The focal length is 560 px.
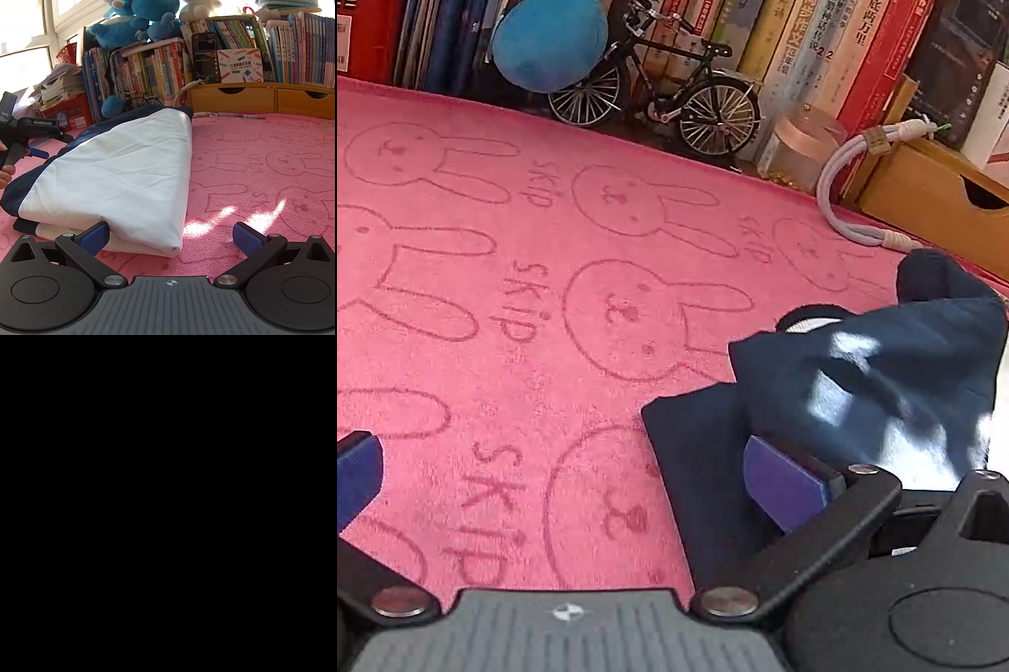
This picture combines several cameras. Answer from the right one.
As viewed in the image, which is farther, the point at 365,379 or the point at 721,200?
the point at 721,200

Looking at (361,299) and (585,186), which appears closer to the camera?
(361,299)

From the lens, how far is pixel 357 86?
305mm

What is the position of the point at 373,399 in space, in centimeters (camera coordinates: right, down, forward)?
(-10.1, 2.3, 17.2)

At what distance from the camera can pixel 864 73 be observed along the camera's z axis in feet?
1.288

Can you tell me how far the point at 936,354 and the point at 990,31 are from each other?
375 mm

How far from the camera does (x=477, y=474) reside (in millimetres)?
171

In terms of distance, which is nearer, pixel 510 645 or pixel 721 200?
pixel 510 645

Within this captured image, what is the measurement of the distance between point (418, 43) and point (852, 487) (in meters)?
0.373

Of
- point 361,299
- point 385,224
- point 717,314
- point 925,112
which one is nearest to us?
point 361,299

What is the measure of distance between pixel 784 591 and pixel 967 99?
1.617 ft

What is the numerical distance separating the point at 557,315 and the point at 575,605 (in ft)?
0.602

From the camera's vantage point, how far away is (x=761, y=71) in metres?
0.410

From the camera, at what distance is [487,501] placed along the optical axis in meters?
0.165

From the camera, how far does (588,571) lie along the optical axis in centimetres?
16.3

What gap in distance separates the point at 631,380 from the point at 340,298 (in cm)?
12.3

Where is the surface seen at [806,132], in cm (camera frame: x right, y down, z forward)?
(10.7, -15.2, 40.2)

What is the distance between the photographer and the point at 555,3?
11.71 inches

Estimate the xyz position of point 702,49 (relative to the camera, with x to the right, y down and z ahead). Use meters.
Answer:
(0.029, -0.212, 0.382)

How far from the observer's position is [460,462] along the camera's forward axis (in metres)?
0.171

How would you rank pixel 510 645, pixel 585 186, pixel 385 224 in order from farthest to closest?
pixel 585 186
pixel 385 224
pixel 510 645

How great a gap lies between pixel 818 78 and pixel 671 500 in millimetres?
360

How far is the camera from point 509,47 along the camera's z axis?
0.997 feet
